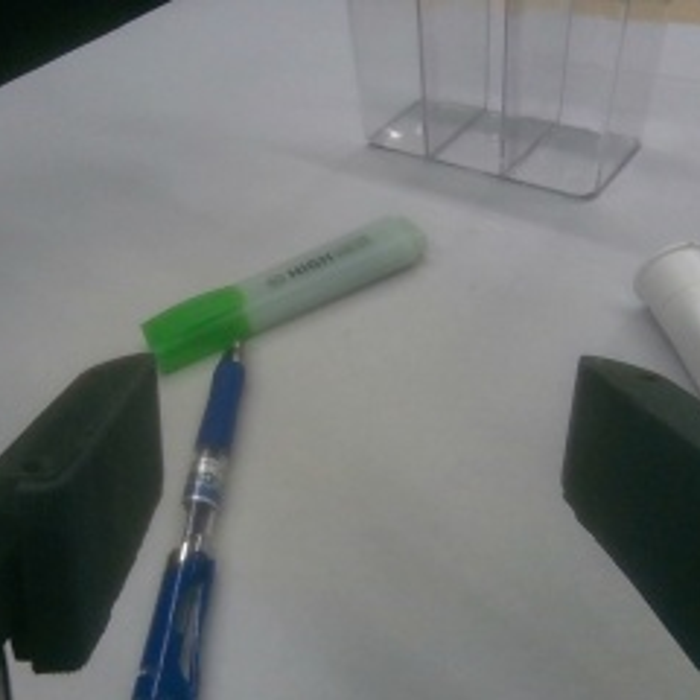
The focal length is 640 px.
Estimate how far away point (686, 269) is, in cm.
20.3
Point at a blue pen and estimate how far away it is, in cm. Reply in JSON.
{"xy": [167, 654], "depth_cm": 16.3}
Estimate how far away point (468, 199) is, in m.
0.293
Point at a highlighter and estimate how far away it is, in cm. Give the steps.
Pixel: (240, 310)
Endpoints: (150, 348), (419, 230)
Size in the image = sqrt((419 - 150)^2 + (348 - 230)^2) = 294 px
Physical size: about 11.8 cm
Distance from the camera = focal length * physical size / size in the image = 640 * 11.8 / 294 = 25.7 cm
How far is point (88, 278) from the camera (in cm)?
30.3
